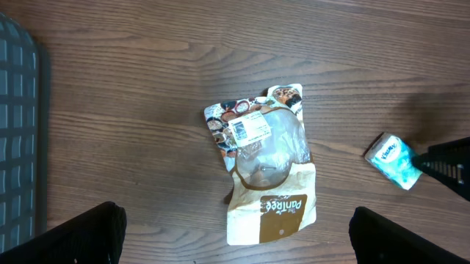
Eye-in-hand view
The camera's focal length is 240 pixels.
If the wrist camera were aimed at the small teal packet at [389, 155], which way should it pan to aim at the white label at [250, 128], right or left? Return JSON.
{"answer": "left"}
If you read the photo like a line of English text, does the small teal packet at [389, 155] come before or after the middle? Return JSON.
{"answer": "after"}
